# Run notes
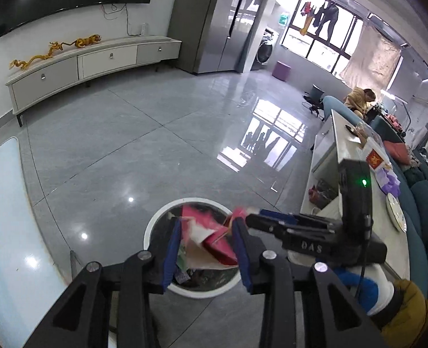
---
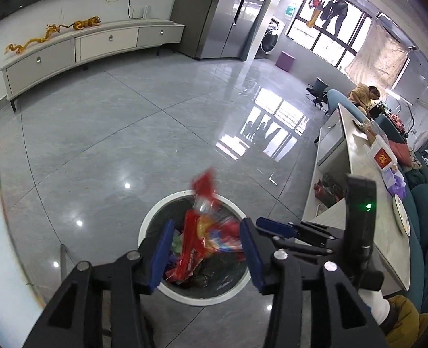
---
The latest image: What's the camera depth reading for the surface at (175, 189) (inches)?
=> 27.4 inches
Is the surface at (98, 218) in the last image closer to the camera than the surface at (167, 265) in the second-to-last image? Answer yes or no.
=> No
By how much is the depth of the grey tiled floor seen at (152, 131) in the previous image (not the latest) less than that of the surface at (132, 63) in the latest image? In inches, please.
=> 11.5 inches
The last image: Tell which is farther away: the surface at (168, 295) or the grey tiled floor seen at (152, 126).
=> The grey tiled floor seen at (152, 126)
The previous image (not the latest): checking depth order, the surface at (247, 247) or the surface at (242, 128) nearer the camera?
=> The surface at (247, 247)
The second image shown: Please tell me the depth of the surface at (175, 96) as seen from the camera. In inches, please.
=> 43.5 inches
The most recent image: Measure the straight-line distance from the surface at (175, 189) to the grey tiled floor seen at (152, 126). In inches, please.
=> 15.8 inches
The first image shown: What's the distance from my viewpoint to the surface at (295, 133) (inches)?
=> 61.4 inches
